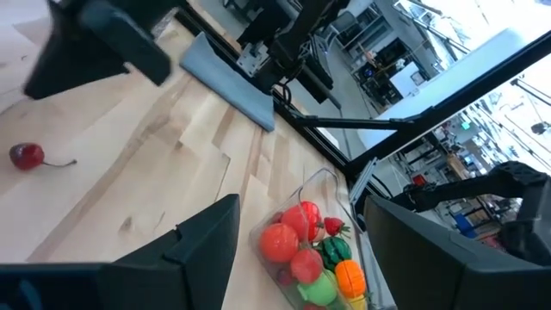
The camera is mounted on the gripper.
Q: With one ping from a sonar on the camera, would it pick up the echo off the produce near <278, 238> before the one off the red cherry near <26, 151>?
A: no
Q: In standard pixel coordinates, does the red cherry near <26, 151> have a larger x-coordinate than the produce near <278, 238>?
A: no
Q: If the produce near <278, 238> and the red cherry near <26, 151> swapped places, which way would the red cherry near <26, 151> have to move across the image, right or left?
A: right
Q: If depth is the z coordinate along the optical axis, pointing away from the lens, is the depth of the red cherry near <26, 151> higher than that of the produce near <278, 238>?
A: no
